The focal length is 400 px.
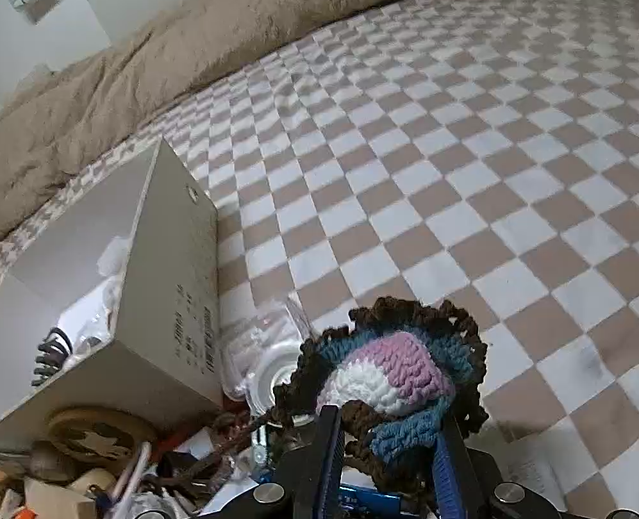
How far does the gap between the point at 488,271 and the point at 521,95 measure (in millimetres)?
256

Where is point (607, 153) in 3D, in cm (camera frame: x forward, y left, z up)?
(28.2, -25.3, 10.8)

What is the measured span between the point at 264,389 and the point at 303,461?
15.5 centimetres

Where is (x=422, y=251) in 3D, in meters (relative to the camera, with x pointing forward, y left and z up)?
(0.294, -0.078, 0.007)

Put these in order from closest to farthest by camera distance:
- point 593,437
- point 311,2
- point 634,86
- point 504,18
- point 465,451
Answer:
point 465,451, point 593,437, point 634,86, point 504,18, point 311,2

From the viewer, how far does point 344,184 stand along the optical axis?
15.21 inches

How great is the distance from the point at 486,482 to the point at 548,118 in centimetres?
38.5

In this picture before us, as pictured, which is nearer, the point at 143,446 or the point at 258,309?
the point at 143,446

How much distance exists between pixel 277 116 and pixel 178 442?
44.7cm

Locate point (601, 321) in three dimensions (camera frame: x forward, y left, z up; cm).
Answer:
(19.9, -17.4, -3.4)

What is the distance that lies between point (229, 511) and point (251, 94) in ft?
2.257

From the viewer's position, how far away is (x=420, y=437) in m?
0.098

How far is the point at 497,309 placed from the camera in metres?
0.238

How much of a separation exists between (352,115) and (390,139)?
8.7 cm

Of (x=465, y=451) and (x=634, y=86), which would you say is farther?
(x=634, y=86)

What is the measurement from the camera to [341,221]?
35.4 centimetres

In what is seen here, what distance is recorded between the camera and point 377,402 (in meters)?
0.114

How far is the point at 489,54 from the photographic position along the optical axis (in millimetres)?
466

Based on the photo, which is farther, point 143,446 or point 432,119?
point 432,119

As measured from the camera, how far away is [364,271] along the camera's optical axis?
0.304 metres

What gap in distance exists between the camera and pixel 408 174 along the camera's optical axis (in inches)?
14.18

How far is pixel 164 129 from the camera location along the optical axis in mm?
745

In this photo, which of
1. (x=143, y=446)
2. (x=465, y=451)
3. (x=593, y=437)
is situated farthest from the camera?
(x=143, y=446)
